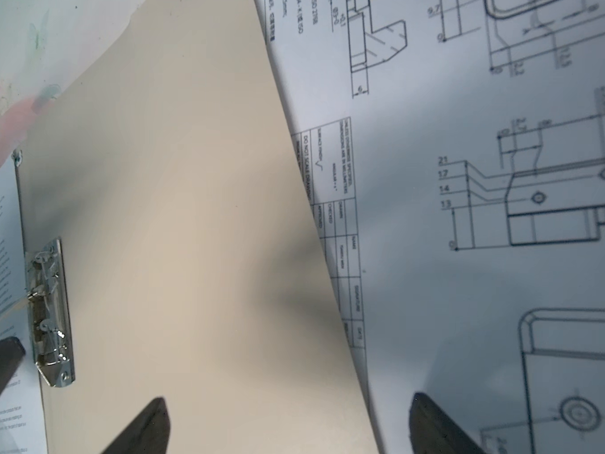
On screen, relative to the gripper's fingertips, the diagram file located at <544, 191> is higher.
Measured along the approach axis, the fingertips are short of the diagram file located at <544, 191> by 0.024 m.
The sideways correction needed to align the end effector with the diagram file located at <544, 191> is 0.079 m right.
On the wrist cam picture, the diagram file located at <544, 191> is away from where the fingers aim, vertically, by 0.059 m up.
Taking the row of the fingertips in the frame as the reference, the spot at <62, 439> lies below it.
